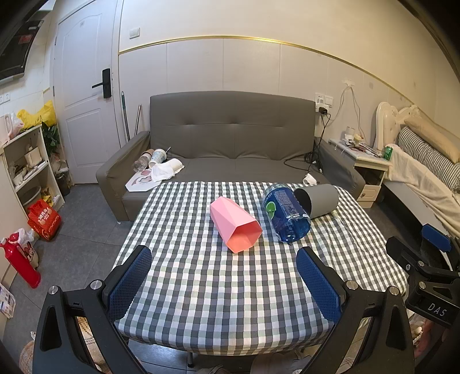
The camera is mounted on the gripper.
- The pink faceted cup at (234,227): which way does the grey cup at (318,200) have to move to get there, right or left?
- Left
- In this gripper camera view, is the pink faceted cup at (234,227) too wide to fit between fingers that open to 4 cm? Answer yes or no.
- Yes
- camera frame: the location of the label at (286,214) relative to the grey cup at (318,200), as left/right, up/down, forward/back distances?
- Left 8.9 cm; down 2.3 cm; back 4.5 cm
